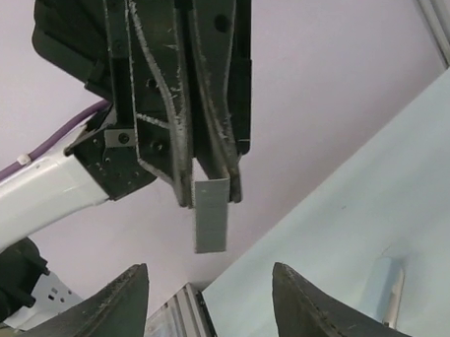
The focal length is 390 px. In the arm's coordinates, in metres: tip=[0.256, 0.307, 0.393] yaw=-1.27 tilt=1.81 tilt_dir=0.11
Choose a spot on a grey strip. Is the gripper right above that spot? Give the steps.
Grey strip: at (211, 222)
Where the gripper would land: below the picture
Offset right in the picture ≈ 0.010 m
Offset up in the picture ≈ 0.011 m
Picture right, in the arm's axes = (cos(yaw), sin(yaw)) = (cos(-1.27), sin(-1.27)) = (0.296, -0.955)
Picture up, in the arm's axes = (-sin(yaw), cos(yaw)) = (0.955, 0.296)
Move = offset right × picture right + offset up × picture up = 0.010 × (0.296, -0.955) + 0.011 × (0.955, 0.296) = (0.013, -0.006) m
Target = tip + move = (0.256, 0.307) + (0.013, -0.006) = (0.269, 0.301) m
Length of the move = √(0.013² + (-0.006)²) = 0.014 m
Lined up (within 0.02 m)? 0.014 < 0.02, so yes
